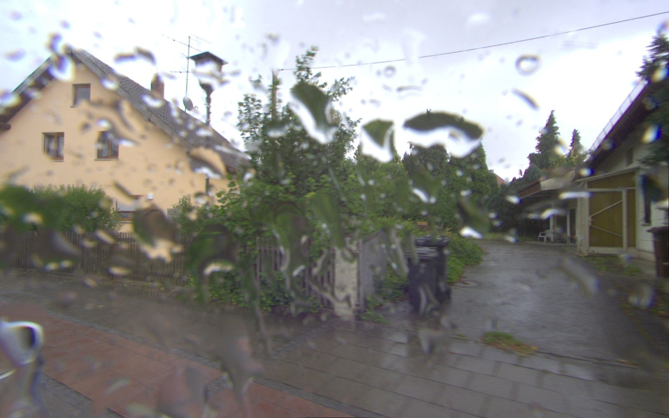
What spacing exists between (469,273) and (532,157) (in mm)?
29805

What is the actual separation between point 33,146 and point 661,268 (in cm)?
2235

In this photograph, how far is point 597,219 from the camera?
35.7 feet

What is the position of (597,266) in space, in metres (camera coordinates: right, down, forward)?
(6.32, 1.18, 8.24)

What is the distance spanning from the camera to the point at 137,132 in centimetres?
1449

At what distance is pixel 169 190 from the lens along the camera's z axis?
1421 cm

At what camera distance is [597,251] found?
10795mm

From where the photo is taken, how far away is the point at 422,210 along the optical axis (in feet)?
61.0

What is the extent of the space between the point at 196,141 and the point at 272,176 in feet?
34.7

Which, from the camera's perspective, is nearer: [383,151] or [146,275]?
[146,275]

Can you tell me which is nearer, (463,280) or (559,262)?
(463,280)

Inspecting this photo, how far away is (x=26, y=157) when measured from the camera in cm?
1507

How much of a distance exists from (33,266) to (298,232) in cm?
840

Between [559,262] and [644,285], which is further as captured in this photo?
[559,262]

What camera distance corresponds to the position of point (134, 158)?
14.4 meters

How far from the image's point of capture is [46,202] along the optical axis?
8943 mm

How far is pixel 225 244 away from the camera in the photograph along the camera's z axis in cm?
602

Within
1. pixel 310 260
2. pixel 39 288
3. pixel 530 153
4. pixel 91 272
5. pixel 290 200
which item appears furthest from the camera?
pixel 530 153

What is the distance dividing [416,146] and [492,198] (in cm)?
1178

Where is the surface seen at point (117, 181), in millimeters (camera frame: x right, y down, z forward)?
(-9221, -1387, 14536)

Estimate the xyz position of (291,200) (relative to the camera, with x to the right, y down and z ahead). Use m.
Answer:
(-0.73, -0.25, 5.78)

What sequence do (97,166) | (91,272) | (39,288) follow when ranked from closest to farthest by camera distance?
(39,288)
(91,272)
(97,166)

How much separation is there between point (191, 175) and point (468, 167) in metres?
31.3
